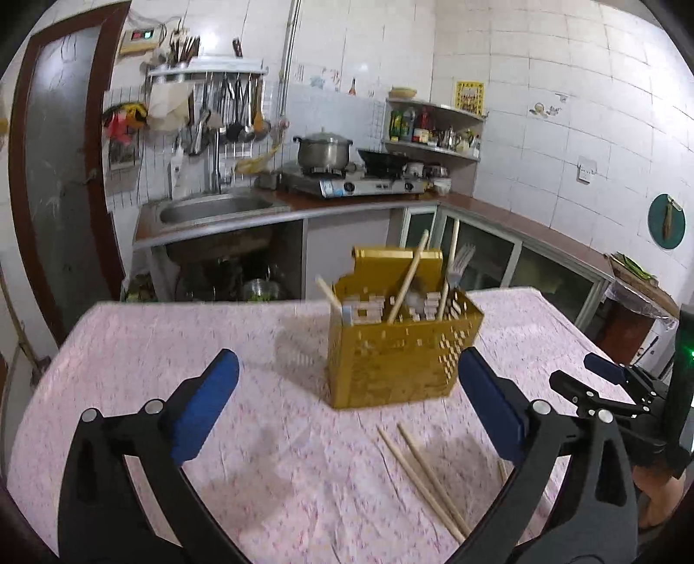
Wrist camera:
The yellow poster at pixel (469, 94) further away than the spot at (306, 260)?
Yes.
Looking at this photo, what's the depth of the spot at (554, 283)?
Roughly 3.6 feet.
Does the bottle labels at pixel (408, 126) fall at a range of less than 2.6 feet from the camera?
No.
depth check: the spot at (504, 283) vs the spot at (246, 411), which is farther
The spot at (504, 283).
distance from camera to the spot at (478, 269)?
Roughly 4.7 feet.
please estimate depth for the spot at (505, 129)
Roughly 4.8 feet.
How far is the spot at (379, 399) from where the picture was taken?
Roughly 0.9 feet.
